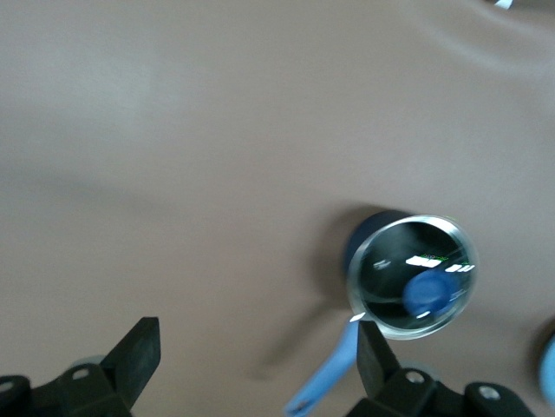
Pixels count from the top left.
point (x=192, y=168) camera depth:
49.5 cm
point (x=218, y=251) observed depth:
51.8 cm
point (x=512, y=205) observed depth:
53.0 cm
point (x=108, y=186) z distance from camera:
49.2 cm
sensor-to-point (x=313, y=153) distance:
49.9 cm
